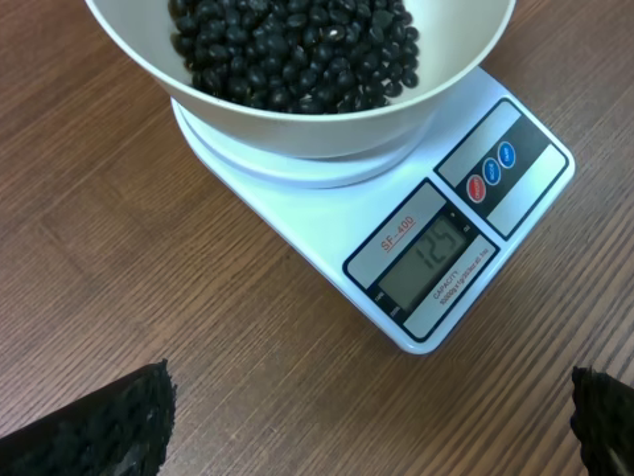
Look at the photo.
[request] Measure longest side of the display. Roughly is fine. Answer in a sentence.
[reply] I'd guess 5 centimeters.
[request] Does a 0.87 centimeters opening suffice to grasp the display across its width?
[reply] No.
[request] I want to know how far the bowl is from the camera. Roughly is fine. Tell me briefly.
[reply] Close to 20 centimeters.
